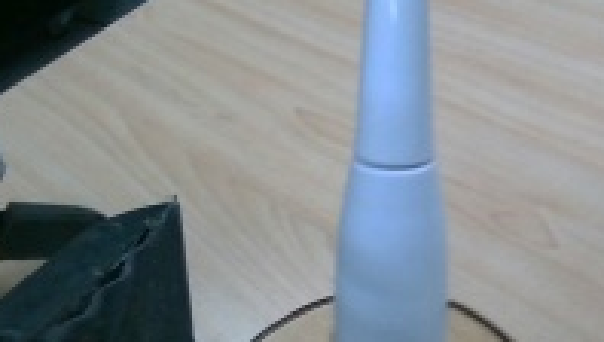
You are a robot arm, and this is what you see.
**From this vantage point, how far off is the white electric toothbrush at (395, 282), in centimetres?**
12.6 centimetres

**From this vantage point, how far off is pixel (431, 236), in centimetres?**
12.5 centimetres

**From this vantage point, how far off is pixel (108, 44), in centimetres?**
43.4 centimetres

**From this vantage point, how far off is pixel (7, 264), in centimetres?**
31.4 centimetres

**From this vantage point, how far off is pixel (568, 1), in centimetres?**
38.1 centimetres

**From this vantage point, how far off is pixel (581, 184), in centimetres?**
28.6 centimetres

